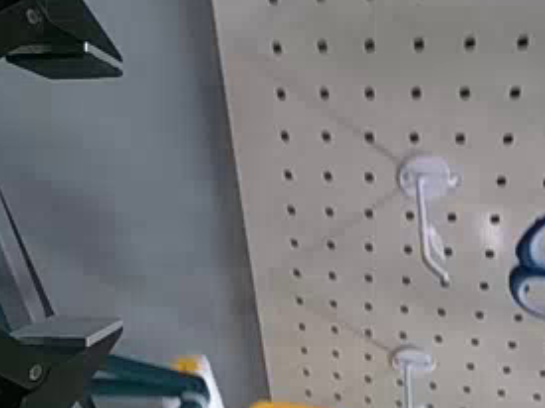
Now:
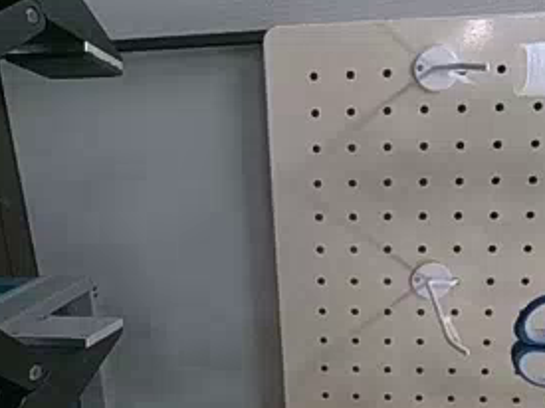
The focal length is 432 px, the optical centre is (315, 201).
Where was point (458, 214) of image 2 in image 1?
[465, 91]
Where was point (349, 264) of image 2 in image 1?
[321, 155]
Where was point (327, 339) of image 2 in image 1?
[299, 242]
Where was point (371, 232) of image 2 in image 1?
[348, 114]
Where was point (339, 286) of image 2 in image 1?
[310, 181]
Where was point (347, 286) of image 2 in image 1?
[320, 182]
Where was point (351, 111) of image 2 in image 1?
out of view
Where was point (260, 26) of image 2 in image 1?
out of view
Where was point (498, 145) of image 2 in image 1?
out of view
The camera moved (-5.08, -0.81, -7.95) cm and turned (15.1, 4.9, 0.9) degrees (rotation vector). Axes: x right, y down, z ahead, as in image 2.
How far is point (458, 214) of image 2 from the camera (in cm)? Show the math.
Match in image 1: (465, 91)
Lens distortion: small
Without the rotation = (465, 91) rotated by (-15.1, -4.9, -0.9) degrees = (420, 207)
Shift in x = 420 - 458 = -38 px
Pixels from centre = 420 - 315 = 105 px
Depth = (focal length · move right - pixels from centre · move ahead) / shift = (432 · (-5.08) - 105 · (-7.95)) / (-38) = (-2194.56 - (-834.75)) / (-38) = -1359.81 / (-38) = 35.8 cm
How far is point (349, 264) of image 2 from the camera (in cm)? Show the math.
Match in image 1: (321, 155)
Lens distortion: small
Without the rotation = (321, 155) rotated by (-15.1, -4.9, -0.9) degrees = (284, 270)
Shift in x = 284 - 349 = -65 px
Pixels from centre = 284 - 315 = -31 px
Depth = (focal length · move right - pixels from centre · move ahead) / shift = (432 · (-5.08) - (-31) · (-7.95)) / (-65) = (-2194.56 - 246.45) / (-65) = -2441.01 / (-65) = 37.6 cm
